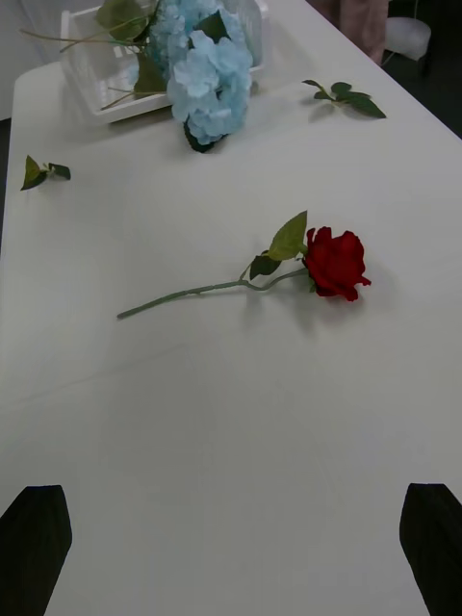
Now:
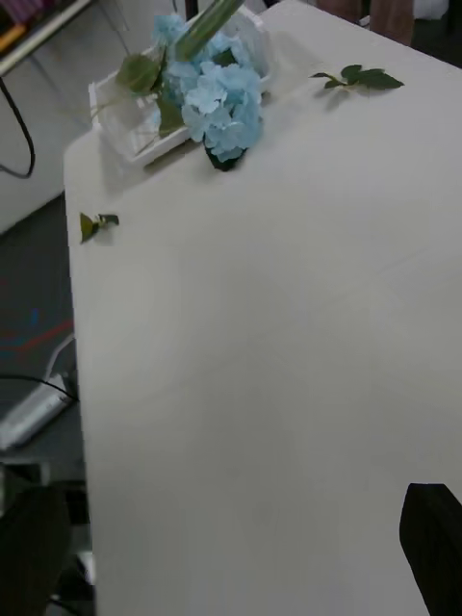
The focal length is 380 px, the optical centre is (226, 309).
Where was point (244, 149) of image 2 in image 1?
[224, 135]
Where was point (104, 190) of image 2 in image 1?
[59, 136]
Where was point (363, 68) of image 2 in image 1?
[352, 89]
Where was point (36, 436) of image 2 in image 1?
out of view
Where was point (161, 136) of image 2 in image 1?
[135, 95]
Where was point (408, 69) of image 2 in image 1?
[393, 103]
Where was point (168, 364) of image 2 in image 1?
[101, 346]
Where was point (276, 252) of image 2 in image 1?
[236, 252]
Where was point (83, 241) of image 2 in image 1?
[24, 187]
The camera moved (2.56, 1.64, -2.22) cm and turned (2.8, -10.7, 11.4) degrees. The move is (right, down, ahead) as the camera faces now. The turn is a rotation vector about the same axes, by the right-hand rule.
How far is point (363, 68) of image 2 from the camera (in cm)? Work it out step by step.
In image 1: (352, 89)
Lens distortion: small
With the camera's turn undone = (352, 89) rotated by (-2.8, 10.7, -11.4) degrees = (383, 70)
Parallax in x = 383 - 363 = 20 px
Pixels from centre = 383 - 226 = 157 px
Depth = (focal length × move right - pixels from centre × move ahead) / parallax = (380 × 2.56 - 157 × (-2.22)) / 20 = (972.8 - (-348.54)) / 20 = 1321.34 / 20 = 66.1 cm
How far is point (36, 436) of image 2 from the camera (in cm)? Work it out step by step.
In image 1: out of view, so can't triangulate
Depth by eye ≈ 156.2 cm
